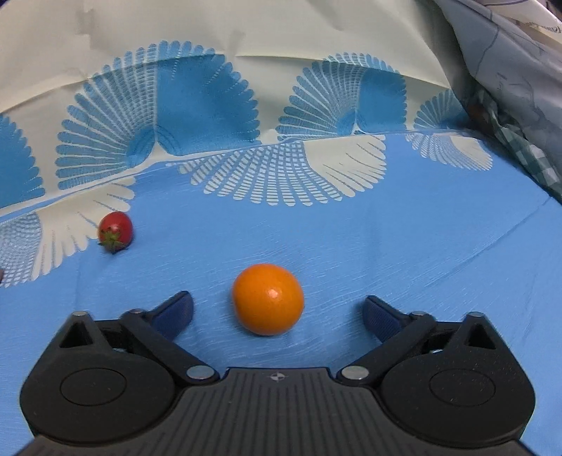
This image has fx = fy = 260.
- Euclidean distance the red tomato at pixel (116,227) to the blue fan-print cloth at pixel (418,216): 25.4 cm
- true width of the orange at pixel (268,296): 3.6 cm
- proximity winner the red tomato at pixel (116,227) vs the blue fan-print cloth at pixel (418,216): the red tomato
